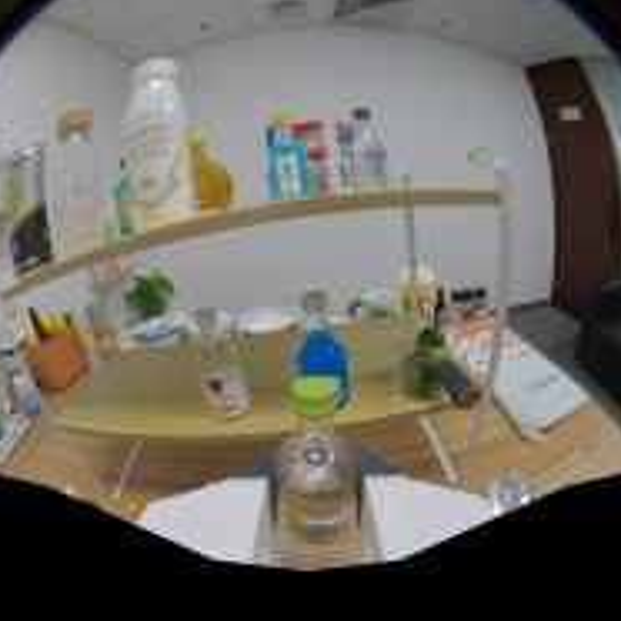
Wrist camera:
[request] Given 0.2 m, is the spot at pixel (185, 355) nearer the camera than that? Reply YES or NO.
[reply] NO
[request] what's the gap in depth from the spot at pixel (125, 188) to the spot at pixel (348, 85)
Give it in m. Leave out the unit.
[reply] 1.32
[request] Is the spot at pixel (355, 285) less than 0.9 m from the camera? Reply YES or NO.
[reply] NO
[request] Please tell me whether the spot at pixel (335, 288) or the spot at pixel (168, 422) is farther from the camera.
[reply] spot at pixel (335, 288)
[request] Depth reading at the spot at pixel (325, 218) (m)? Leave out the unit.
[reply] 1.91
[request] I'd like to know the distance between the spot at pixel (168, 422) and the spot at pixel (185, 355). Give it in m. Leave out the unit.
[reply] 0.14
